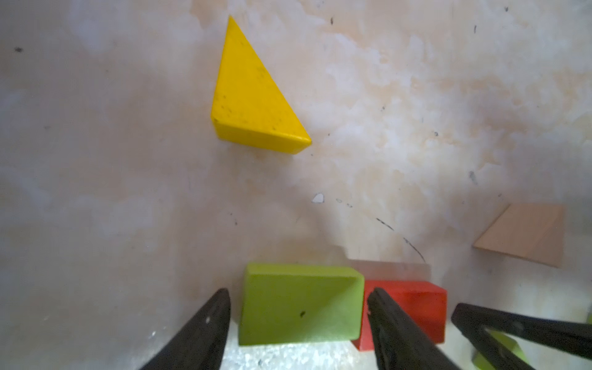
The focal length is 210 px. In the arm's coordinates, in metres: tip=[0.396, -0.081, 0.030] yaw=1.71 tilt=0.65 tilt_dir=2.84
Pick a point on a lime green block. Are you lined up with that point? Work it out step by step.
Lime green block: pixel (300, 304)
Spot straight below the gripper: (297, 299)
Error right in the picture ~ 0.002 m
Error up in the picture ~ -0.002 m
Picture right, in the arm's axes = (cos(yaw), sin(yaw)) = (cos(1.71), sin(1.71)) = (-0.139, 0.990)
Picture up, in the arm's axes = (-sin(yaw), cos(yaw)) = (-0.990, -0.139)
Move = error right * picture right + error up * picture up = 0.002 * (-0.139, 0.990) + (-0.002) * (-0.990, -0.139) = (0.002, 0.002) m
New position = tip + move = (0.396, -0.081) + (0.002, 0.002) = (0.398, -0.079) m
Distance to move = sqrt(0.002**2 + 0.002**2) = 0.003 m
Lined up (within 0.02 m)? 0.003 < 0.02, so yes
